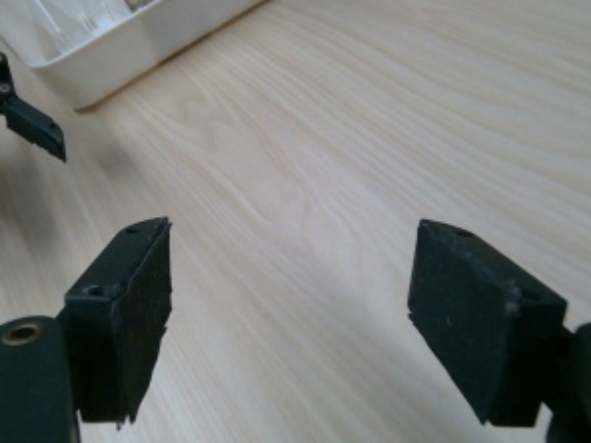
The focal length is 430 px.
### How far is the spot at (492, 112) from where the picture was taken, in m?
0.247 m.

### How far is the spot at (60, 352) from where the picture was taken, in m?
0.059 m.

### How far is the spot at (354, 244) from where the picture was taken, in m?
0.217 m.

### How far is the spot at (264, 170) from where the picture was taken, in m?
0.258 m.

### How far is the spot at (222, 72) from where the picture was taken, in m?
0.323 m.

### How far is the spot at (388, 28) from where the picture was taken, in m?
0.311 m.

